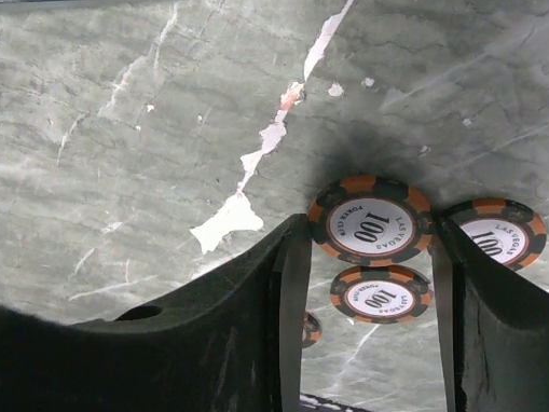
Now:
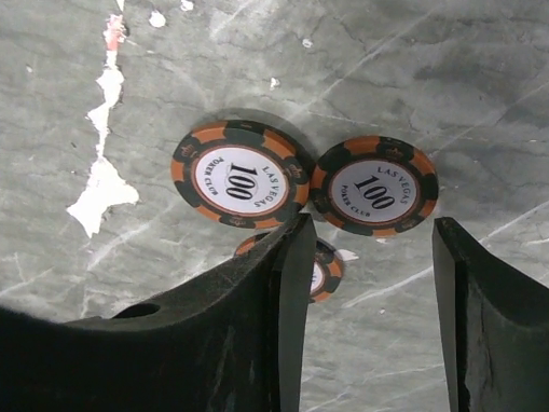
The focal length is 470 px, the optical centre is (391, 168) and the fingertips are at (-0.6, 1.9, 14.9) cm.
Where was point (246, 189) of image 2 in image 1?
[373, 233]
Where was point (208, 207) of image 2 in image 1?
[332, 245]
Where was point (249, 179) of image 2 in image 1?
[380, 226]
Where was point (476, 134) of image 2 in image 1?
out of view
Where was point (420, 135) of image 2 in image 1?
[541, 201]
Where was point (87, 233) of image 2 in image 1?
[202, 250]
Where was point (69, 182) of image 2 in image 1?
[201, 209]
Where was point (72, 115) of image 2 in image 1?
[225, 157]
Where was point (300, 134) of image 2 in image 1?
[433, 191]
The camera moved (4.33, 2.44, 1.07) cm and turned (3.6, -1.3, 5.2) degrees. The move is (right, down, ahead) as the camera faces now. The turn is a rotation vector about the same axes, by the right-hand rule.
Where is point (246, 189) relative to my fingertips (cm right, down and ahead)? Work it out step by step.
Match in image 1: (373, 233)
Lens distortion: small
Without the rotation = (373, 233) rotated by (-3.6, 1.3, -5.2) degrees = (391, 264)
Shift in x = 391 - 246 = 145 px
Pixels from centre = 391 - 391 = 0 px
Depth = (focal length * move right - pixels from centre * move ahead) / shift = (470 * 4.33 - 0 * 1.07) / 145 = (2035.1 - 0) / 145 = 2035.1 / 145 = 14.0 cm
Right of the camera = (x - centre x) * depth / focal length = (246 - 391) * 14.0 / 470 = -4.3 cm
Down from the camera = (y - centre y) * depth / focal length = (189 - 168) * 14.0 / 470 = 0.6 cm
Offset = (right, down, depth) - fingertips = (-4.3, 0.6, 14.0) - (-0.6, 1.9, 14.9) = (-3.7, -1.3, -0.9) cm
Between the fingers? maybe
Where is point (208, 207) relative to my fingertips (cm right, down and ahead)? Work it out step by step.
Match in image 1: (332, 245)
Lens distortion: small
Without the rotation = (332, 245) rotated by (-3.6, 1.3, -5.2) degrees = (351, 280)
Shift in x = 351 - 208 = 143 px
Pixels from centre = 351 - 391 = -40 px
Depth = (focal length * move right - pixels from centre * move ahead) / shift = (470 * 4.33 - (-40) * 1.07) / 143 = (2035.1 - (-42.8)) / 143 = 2077.9 / 143 = 14.5 cm
Right of the camera = (x - centre x) * depth / focal length = (208 - 391) * 14.5 / 470 = -5.6 cm
Down from the camera = (y - centre y) * depth / focal length = (207 - 168) * 14.5 / 470 = 1.2 cm
Offset = (right, down, depth) - fingertips = (-5.6, 1.2, 14.5) - (-0.6, 1.9, 14.9) = (-5.0, -0.7, -0.4) cm
Between the fingers? no
